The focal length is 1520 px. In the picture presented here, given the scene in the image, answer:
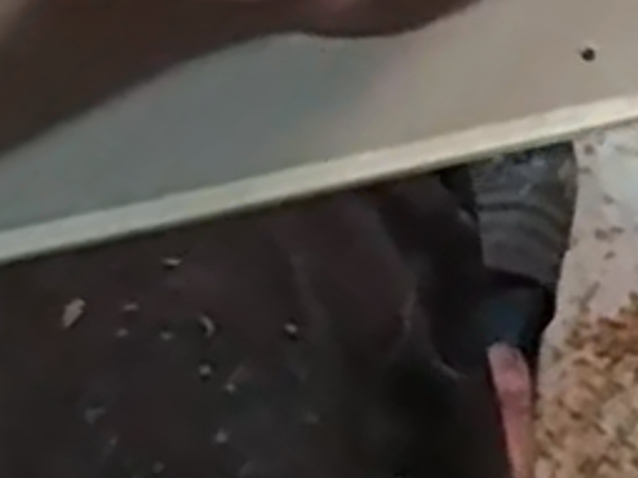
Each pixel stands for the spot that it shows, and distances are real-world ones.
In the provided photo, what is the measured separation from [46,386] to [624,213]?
488mm

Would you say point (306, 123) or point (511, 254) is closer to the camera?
point (306, 123)

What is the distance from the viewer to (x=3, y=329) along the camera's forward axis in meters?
0.540

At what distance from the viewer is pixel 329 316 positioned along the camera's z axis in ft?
1.730

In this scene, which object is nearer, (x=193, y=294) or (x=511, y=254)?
(x=193, y=294)

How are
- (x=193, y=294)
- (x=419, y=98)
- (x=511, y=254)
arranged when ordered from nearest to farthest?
(x=419, y=98) → (x=193, y=294) → (x=511, y=254)

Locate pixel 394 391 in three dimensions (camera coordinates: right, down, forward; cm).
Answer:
(2.7, 5.5, 55.6)

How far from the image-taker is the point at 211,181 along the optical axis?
0.398 metres

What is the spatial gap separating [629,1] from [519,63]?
33mm

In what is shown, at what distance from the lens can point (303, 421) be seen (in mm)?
526

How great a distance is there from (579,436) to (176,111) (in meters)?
0.558

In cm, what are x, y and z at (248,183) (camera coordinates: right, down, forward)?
(-1.7, -1.4, 39.7)

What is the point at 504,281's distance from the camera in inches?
34.15

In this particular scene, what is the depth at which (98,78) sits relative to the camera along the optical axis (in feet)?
1.327

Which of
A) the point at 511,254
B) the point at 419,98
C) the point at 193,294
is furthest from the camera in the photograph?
the point at 511,254

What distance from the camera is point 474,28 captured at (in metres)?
0.392

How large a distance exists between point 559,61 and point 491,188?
1.622ft

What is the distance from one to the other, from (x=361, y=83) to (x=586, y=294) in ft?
1.788

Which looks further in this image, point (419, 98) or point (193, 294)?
point (193, 294)

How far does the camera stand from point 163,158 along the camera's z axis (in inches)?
15.66

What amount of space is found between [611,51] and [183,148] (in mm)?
112

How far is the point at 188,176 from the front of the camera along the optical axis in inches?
15.64

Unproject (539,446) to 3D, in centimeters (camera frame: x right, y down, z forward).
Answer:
(13.0, 12.3, 90.5)
